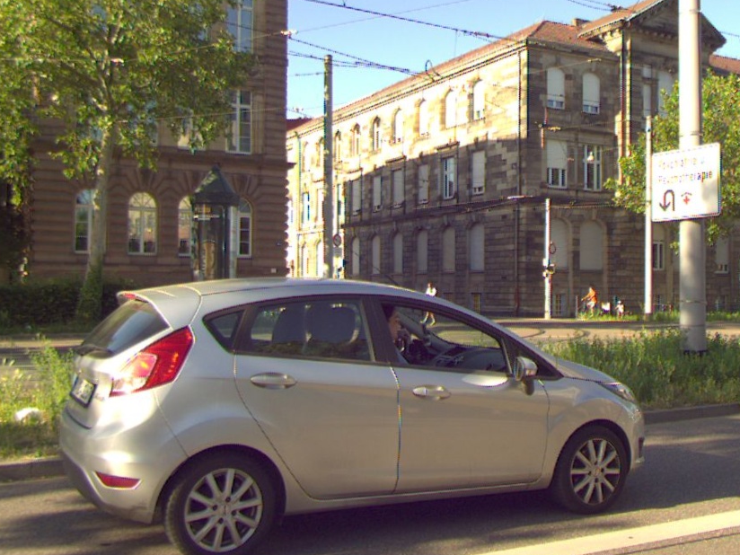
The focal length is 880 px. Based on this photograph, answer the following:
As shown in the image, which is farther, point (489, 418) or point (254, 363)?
point (489, 418)

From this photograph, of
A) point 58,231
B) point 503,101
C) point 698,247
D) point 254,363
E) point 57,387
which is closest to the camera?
point 57,387

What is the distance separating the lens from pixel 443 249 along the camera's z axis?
58444 millimetres

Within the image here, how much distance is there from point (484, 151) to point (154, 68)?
1121 inches

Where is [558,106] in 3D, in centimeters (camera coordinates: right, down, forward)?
(1112, -966, 5147)

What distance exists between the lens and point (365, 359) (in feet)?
19.9

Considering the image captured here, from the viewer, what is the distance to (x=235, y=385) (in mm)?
4635

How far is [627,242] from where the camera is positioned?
5231cm

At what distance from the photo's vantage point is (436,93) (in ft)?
192

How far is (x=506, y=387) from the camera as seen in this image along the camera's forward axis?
17.7 ft

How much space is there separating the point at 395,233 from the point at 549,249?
1843 cm

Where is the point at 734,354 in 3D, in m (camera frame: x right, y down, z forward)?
(4.91, 1.00, 11.66)

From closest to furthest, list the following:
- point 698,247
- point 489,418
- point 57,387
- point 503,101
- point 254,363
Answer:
point 57,387, point 254,363, point 489,418, point 698,247, point 503,101

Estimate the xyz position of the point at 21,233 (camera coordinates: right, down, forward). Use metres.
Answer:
(-14.26, -1.77, 37.02)

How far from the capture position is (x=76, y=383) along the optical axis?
430 centimetres

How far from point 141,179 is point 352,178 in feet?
107

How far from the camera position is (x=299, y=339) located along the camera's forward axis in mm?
4922

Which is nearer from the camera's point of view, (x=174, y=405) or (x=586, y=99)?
(x=174, y=405)

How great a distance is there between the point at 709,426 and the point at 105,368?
256 inches

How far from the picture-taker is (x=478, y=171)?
5471cm

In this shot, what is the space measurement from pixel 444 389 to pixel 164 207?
119 ft

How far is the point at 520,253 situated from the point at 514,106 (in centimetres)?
824

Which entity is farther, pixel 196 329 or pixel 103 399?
pixel 196 329
